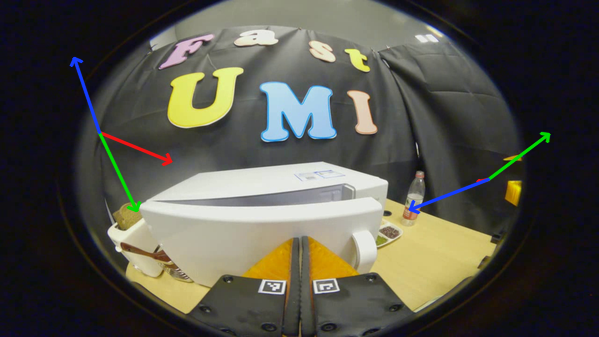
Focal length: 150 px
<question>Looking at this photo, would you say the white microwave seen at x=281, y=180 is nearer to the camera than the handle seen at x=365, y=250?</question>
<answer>no</answer>
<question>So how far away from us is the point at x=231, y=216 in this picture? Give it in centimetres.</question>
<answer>Around 13.7 cm.</answer>
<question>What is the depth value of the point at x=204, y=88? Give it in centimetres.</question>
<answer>Approximately 45.9 cm.</answer>
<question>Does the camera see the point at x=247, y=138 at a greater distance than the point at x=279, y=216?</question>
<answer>yes</answer>
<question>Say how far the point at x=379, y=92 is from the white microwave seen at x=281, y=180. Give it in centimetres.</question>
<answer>About 102.8 cm, straight-line.</answer>
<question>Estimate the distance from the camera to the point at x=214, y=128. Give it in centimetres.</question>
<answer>Roughly 50.2 cm from the viewpoint.</answer>
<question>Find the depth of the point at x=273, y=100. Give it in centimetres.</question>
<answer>Depth: 57.6 cm.</answer>
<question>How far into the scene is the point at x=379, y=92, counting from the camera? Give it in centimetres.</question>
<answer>About 80.8 cm from the camera.</answer>
